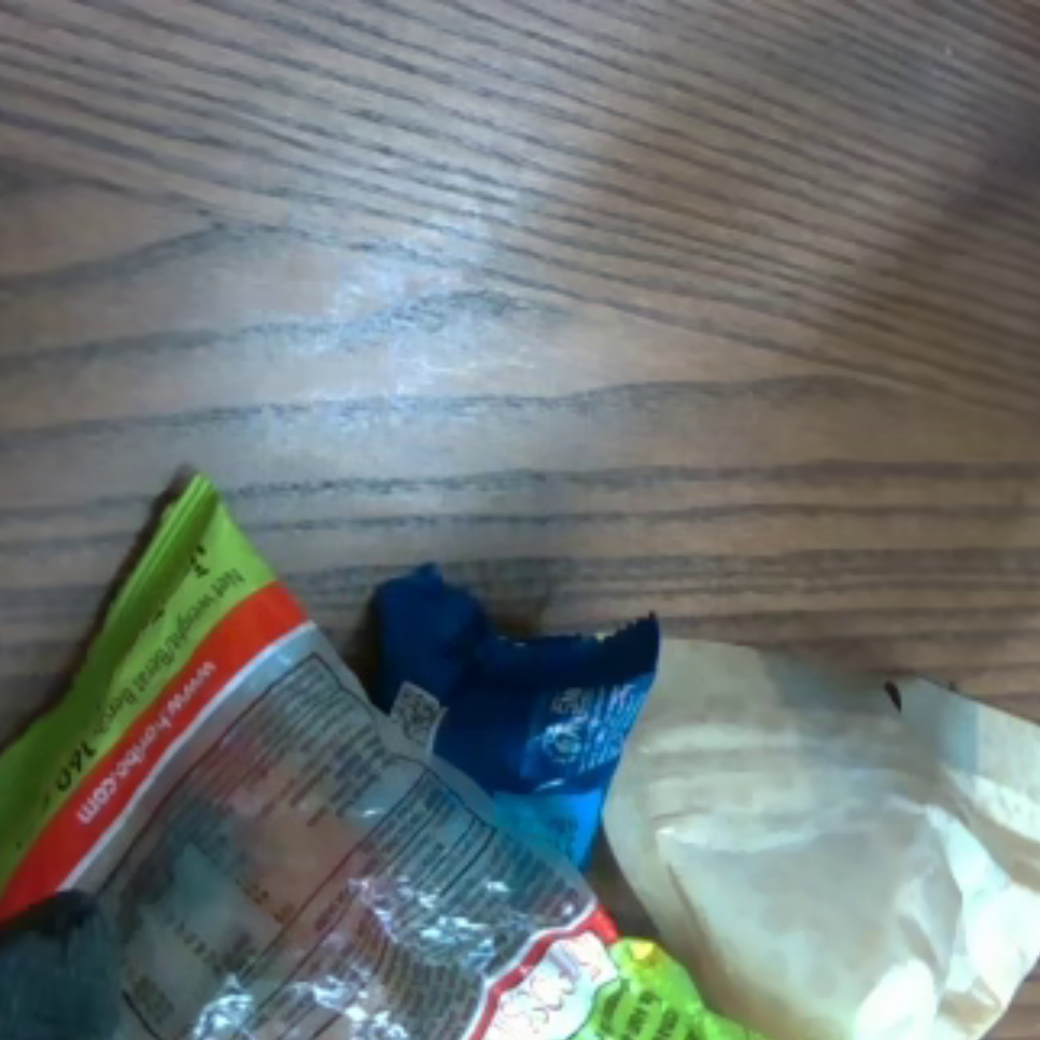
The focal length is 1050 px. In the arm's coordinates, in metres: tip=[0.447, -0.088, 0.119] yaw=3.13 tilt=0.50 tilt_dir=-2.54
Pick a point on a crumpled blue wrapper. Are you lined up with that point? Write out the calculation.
Crumpled blue wrapper: pixel (521, 699)
Where the gripper would land: (412, 680)
Error right in the picture ≈ 0.016 m
Error up in the picture ≈ -0.002 m
Picture right, in the arm's axes = (cos(yaw), sin(yaw)) = (cos(3.13), sin(3.13)) = (-1.000, 0.012)
Picture up, in the arm's axes = (-sin(yaw), cos(yaw)) = (-0.012, -1.000)
Move = error right * picture right + error up * picture up = 0.016 * (-1.000, 0.012) + (-0.002) * (-0.012, -1.000) = (-0.016, 0.002) m
Goal = tip + move = (0.447, -0.088) + (-0.016, 0.002) = (0.431, -0.086) m
Length of the move = sqrt((-0.016)^2 + 0.002^2) = 0.016 m
Lined up (within 0.02 m)? 0.016 < 0.02, so yes
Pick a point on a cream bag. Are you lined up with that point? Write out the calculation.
Cream bag: pixel (828, 857)
Where the gripper would land: (412, 680)
Error right in the picture ≈ 0.075 m
Error up in the picture ≈ -0.037 m
Picture right, in the arm's axes = (cos(yaw), sin(yaw)) = (cos(3.13), sin(3.13)) = (-1.000, 0.012)
Picture up, in the arm's axes = (-sin(yaw), cos(yaw)) = (-0.012, -1.000)
Move = error right * picture right + error up * picture up = 0.075 * (-1.000, 0.012) + (-0.037) * (-0.012, -1.000) = (-0.075, 0.038) m
Goal = tip + move = (0.447, -0.088) + (-0.075, 0.038) = (0.372, -0.050) m
Length of the move = sqrt((-0.075)^2 + 0.038^2) = 0.084 m
Lined up (within 0.02 m)? 0.084 >= 0.02, so no
